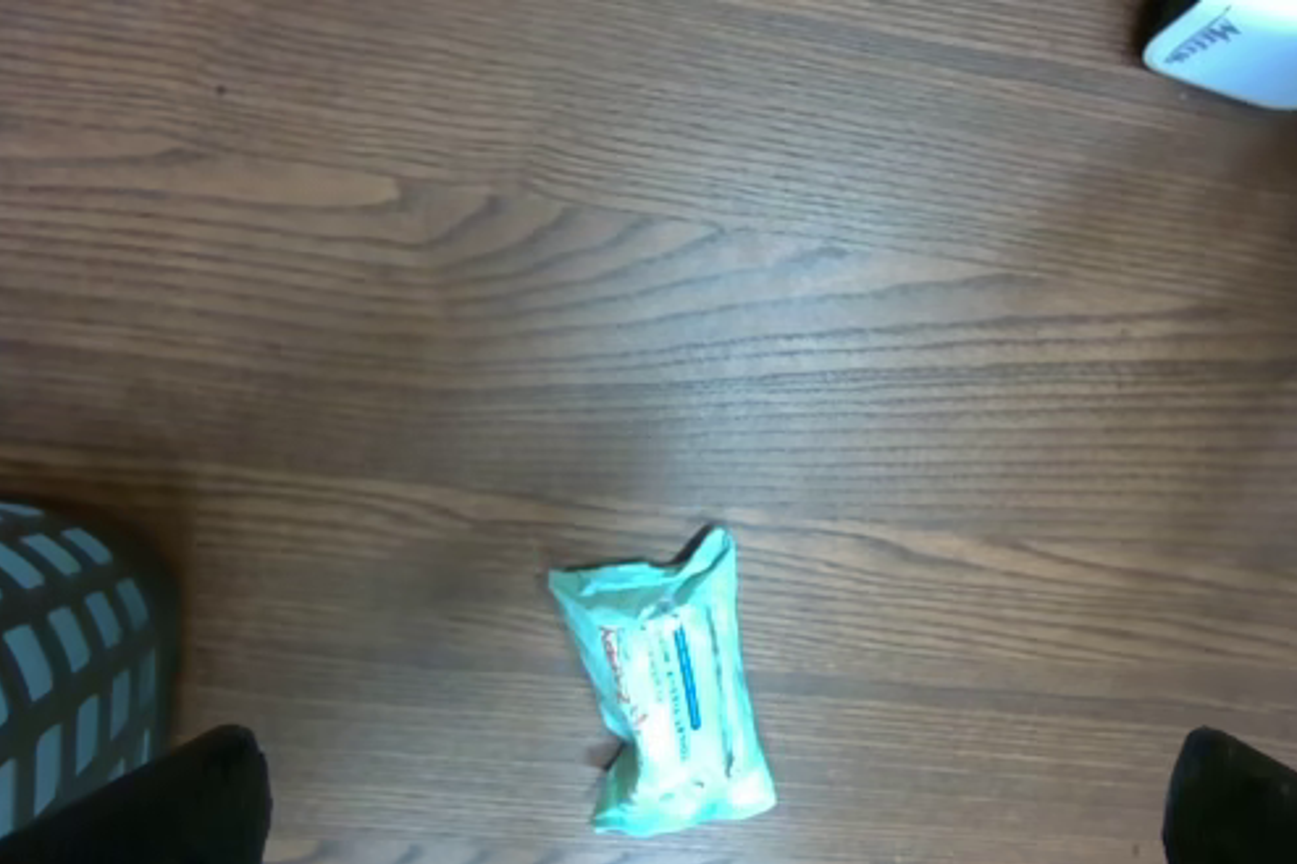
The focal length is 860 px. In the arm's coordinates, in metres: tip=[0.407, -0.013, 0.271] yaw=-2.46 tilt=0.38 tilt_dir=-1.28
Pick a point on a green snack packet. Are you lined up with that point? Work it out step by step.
Green snack packet: at (652, 613)
Spot straight below the gripper: (605, 483)
Gap right in the image: about 0.018 m
Gap up in the image: about -0.049 m
Image right, in the arm's axes = (cos(yaw), sin(yaw)) = (cos(-2.46), sin(-2.46)) = (-0.777, -0.630)
Image up, in the arm's axes = (-sin(yaw), cos(yaw)) = (0.630, -0.777)
Move = gap right * image right + gap up * image up = 0.018 * (-0.777, -0.630) + (-0.049) * (0.630, -0.777) = (-0.045, 0.027) m
New position = tip + move = (0.407, -0.013) + (-0.045, 0.027) = (0.362, 0.014) m
Distance to move = sqrt((-0.045)^2 + 0.027^2) = 0.052 m
Lined up (within 0.02 m)? 0.052 >= 0.02, so no
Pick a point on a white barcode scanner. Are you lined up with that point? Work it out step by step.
White barcode scanner: at (1282, 53)
Spot straight below the gripper: (605, 483)
Gap right in the image: about 0.269 m
Gap up in the image: about 0.181 m
Image right, in the arm's axes = (cos(yaw), sin(yaw)) = (cos(-2.46), sin(-2.46)) = (-0.777, -0.630)
Image up, in the arm's axes = (-sin(yaw), cos(yaw)) = (0.630, -0.777)
Move = gap right * image right + gap up * image up = 0.269 * (-0.777, -0.630) + 0.181 * (0.630, -0.777) = (-0.095, -0.310) m
New position = tip + move = (0.407, -0.013) + (-0.095, -0.310) = (0.312, -0.323) m
Distance to move = sqrt((-0.095)^2 + (-0.310)^2) = 0.324 m
Lined up (within 0.02 m)? 0.324 >= 0.02, so no
